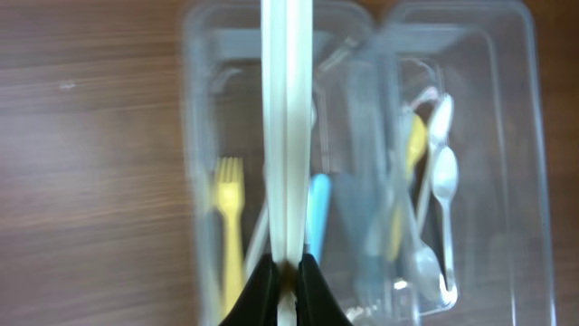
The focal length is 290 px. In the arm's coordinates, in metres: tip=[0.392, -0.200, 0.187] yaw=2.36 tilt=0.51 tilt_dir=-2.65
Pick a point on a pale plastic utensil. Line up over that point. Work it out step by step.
Pale plastic utensil: at (441, 119)
Going straight down, the gripper lands at: (255, 203)
Gap right in the picture ≈ 0.207 m
Gap up in the picture ≈ 0.094 m
Picture right, in the arm's axes = (cos(yaw), sin(yaw)) = (cos(2.36), sin(2.36)) = (-0.710, 0.704)
Picture up, in the arm's axes = (-sin(yaw), cos(yaw)) = (-0.704, -0.710)
Move = gap right × picture right + gap up × picture up = 0.207 × (-0.710, 0.704) + 0.094 × (-0.704, -0.710) = (-0.213, 0.079) m
New position = tip + move = (0.392, -0.200) + (-0.213, 0.079) = (0.179, -0.121) m
Length of the move = √((-0.213)² + 0.079²) = 0.227 m
Lined up to begin with (within 0.02 m)? 0.227 ≥ 0.02, so no
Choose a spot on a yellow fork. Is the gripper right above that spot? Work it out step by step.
Yellow fork: at (230, 196)
Going straight down, the gripper lands at: (255, 203)
Gap right in the picture ≈ -0.024 m
Gap up in the picture ≈ 0.007 m
Picture right, in the arm's axes = (cos(yaw), sin(yaw)) = (cos(2.36), sin(2.36)) = (-0.710, 0.704)
Picture up, in the arm's axes = (-sin(yaw), cos(yaw)) = (-0.704, -0.710)
Move = gap right × picture right + gap up × picture up = -0.024 × (-0.710, 0.704) + 0.007 × (-0.704, -0.710) = (0.012, -0.022) m
New position = tip + move = (0.392, -0.200) + (0.012, -0.022) = (0.404, -0.222) m
Length of the move = √(0.012² + (-0.022)²) = 0.025 m
Lined up (within 0.02 m)? 0.025 ≥ 0.02, so no
